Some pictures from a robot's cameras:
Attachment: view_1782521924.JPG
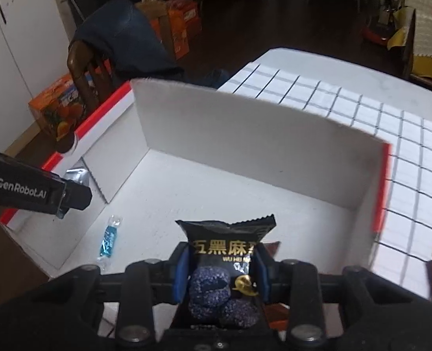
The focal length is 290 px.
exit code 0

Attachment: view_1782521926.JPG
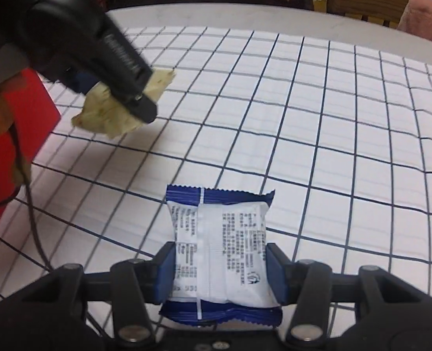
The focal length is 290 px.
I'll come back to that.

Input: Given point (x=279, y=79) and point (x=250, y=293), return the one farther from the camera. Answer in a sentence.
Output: Point (x=279, y=79) is further.
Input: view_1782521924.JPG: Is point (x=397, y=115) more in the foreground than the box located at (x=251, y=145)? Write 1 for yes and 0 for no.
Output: 0
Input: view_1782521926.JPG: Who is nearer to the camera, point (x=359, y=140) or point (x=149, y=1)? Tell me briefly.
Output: Closer: point (x=359, y=140)
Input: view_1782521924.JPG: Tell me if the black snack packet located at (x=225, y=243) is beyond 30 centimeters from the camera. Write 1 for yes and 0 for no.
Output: 0
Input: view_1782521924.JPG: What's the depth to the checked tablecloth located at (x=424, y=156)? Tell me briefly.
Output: Roughly 34.1 centimeters.
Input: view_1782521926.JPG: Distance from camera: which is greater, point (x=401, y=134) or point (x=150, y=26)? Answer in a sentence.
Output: I think point (x=150, y=26).
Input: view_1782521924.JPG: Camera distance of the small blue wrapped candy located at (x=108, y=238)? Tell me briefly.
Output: About 29.4 centimeters.
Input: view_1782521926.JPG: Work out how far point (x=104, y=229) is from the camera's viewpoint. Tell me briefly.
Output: Looks like 23.4 centimeters.
